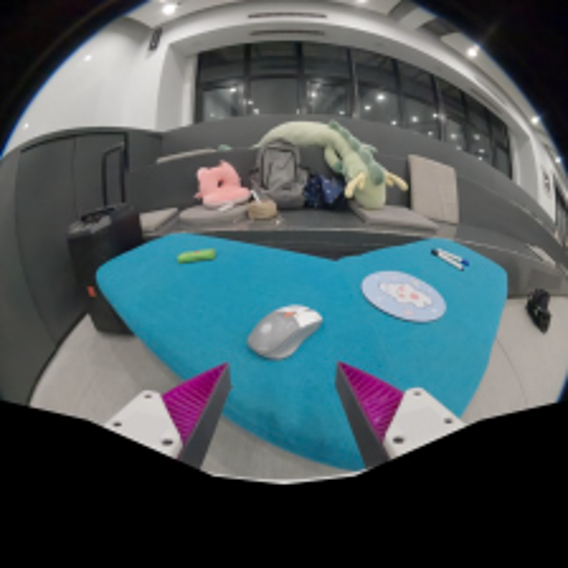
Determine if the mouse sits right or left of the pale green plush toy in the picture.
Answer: left
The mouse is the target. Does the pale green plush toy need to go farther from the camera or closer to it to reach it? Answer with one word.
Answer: closer
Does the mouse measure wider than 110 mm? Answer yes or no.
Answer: no
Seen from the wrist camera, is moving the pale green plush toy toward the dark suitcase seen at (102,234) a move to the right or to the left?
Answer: left
